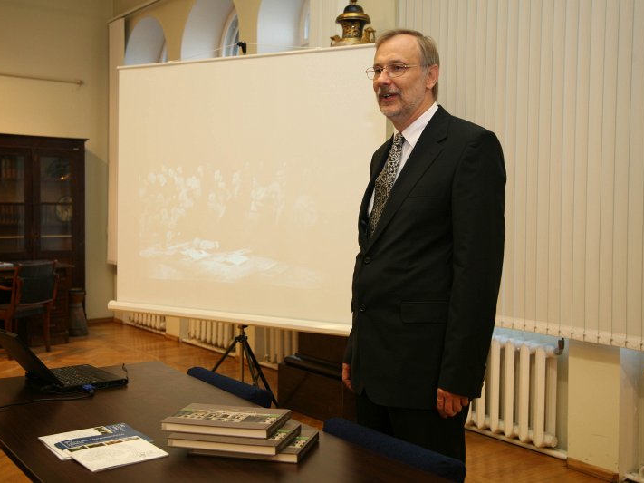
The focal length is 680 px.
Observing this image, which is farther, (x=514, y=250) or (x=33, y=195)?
(x=33, y=195)

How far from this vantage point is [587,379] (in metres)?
3.53

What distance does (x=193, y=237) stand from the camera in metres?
3.64

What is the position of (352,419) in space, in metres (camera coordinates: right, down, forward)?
(0.18, 1.04, 4.02)

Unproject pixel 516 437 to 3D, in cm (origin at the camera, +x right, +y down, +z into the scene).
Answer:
(112, 113, 396)

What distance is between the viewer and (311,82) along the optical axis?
3377 millimetres

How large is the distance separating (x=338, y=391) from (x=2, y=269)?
12.6 ft

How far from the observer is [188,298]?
3644mm

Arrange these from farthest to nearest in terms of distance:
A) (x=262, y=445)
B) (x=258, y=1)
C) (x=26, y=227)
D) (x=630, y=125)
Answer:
(x=26, y=227), (x=258, y=1), (x=630, y=125), (x=262, y=445)

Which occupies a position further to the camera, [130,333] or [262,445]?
[130,333]

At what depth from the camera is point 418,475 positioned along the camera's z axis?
1.42 meters

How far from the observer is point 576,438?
3561mm

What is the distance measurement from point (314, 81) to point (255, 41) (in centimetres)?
290

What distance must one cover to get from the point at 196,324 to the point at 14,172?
2605mm

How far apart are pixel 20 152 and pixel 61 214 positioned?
787mm

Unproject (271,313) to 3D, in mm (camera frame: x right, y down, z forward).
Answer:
(-258, 363, 3470)

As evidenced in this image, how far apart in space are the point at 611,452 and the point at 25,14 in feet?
24.4

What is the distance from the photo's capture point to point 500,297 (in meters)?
3.92

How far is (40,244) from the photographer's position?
7.42 m

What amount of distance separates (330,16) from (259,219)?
1.35m

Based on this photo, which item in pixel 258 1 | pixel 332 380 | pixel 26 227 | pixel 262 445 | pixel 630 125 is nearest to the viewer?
pixel 262 445

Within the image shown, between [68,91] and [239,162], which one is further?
[68,91]

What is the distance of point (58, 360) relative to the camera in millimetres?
6229
